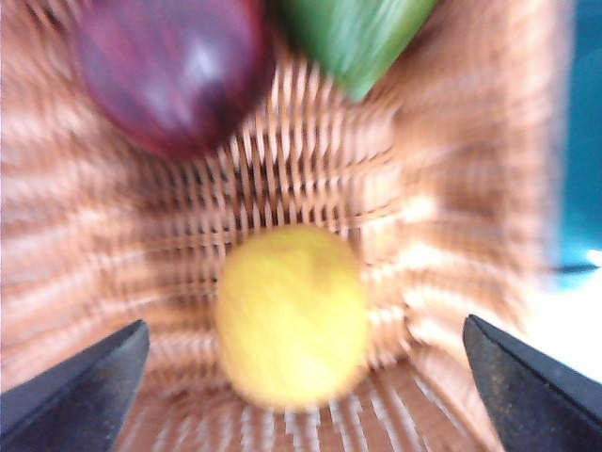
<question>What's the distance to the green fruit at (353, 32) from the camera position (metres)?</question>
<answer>Approximately 0.123 m.</answer>
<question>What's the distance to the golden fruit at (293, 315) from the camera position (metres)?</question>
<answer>Approximately 0.140 m.</answer>
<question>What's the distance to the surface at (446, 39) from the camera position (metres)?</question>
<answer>Approximately 0.135 m.</answer>
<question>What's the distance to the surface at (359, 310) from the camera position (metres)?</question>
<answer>Approximately 0.151 m.</answer>
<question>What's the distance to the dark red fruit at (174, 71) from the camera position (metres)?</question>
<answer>Approximately 0.113 m.</answer>
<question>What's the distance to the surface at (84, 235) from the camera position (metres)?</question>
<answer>Approximately 0.178 m.</answer>
